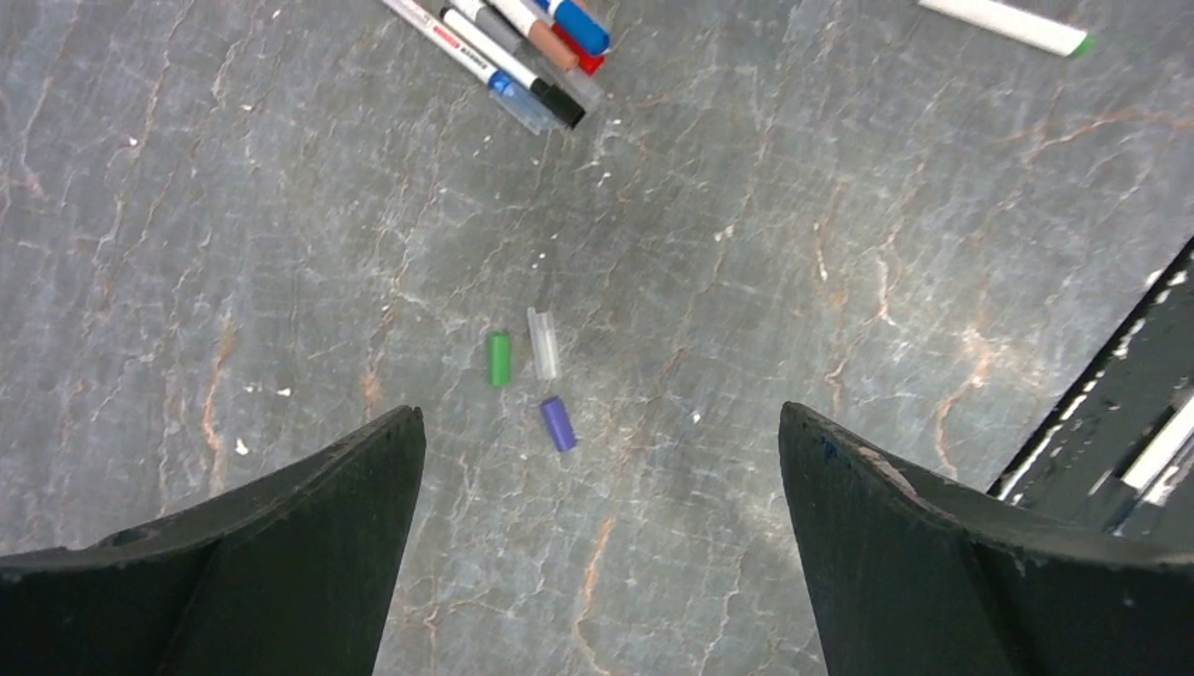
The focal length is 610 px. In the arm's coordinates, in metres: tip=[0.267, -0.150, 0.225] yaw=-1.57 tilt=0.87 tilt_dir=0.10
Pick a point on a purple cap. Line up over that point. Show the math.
Purple cap: at (554, 409)
Where the gripper would land: (644, 364)
Offset right in the picture ~ -0.053 m
Offset up in the picture ~ -0.027 m
Picture right, in the arm's axes = (cos(yaw), sin(yaw)) = (cos(-1.57), sin(-1.57)) = (0.001, -1.000)
Picture up, in the arm's axes = (-sin(yaw), cos(yaw)) = (1.000, 0.001)
Move = offset right * picture right + offset up * picture up = -0.053 * (0.001, -1.000) + (-0.027) * (1.000, 0.001) = (-0.027, 0.053) m
Target = tip + move = (0.267, -0.150) + (-0.027, 0.053) = (0.240, -0.097) m
Length of the move = sqrt((-0.027)**2 + 0.053**2) = 0.059 m
Lined up before moving (within 0.02 m)? 0.059 >= 0.02, so no
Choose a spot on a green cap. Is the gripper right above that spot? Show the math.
Green cap: at (499, 341)
Where the gripper would land: (644, 364)
Offset right in the picture ~ -0.085 m
Offset up in the picture ~ 0.013 m
Picture right, in the arm's axes = (cos(yaw), sin(yaw)) = (cos(-1.57), sin(-1.57)) = (0.001, -1.000)
Picture up, in the arm's axes = (-sin(yaw), cos(yaw)) = (1.000, 0.001)
Move = offset right * picture right + offset up * picture up = -0.085 * (0.001, -1.000) + 0.013 * (1.000, 0.001) = (0.013, 0.085) m
Target = tip + move = (0.267, -0.150) + (0.013, 0.085) = (0.280, -0.065) m
Length of the move = sqrt(0.013**2 + 0.085**2) = 0.086 m
Lined up (within 0.02 m)? 0.086 >= 0.02, so no
